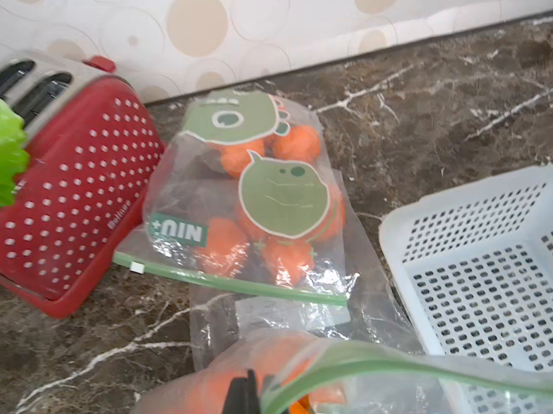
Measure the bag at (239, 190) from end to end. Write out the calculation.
Physical size ≈ 23.3 cm
Opposite edges: (155, 172), (346, 213)
Size in pixels = √((346 − 155)² + (213 − 172)²) = 195 px
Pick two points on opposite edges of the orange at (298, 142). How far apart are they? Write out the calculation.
Physical size ≈ 6.8 cm
Opposite edges: (273, 139), (320, 145)
Size in pixels = √((320 − 273)² + (145 − 139)²) = 47 px
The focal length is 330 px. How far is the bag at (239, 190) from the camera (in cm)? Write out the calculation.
Depth = focal length × physical size ÷ size in pixels = 330 × 23.3 ÷ 195 = 39.4 cm
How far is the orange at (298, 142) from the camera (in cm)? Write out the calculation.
Depth = focal length × physical size ÷ size in pixels = 330 × 6.8 ÷ 47 = 47.7 cm
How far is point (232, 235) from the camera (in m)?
0.383
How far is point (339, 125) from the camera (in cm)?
56.3
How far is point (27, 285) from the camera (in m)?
0.370
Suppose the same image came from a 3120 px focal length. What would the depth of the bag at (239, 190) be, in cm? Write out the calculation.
Depth = focal length × physical size ÷ size in pixels = 3120 × 23.3 ÷ 195 = 372.8 cm
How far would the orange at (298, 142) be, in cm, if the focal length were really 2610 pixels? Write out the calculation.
Depth = focal length × physical size ÷ size in pixels = 2610 × 6.8 ÷ 47 = 377.6 cm
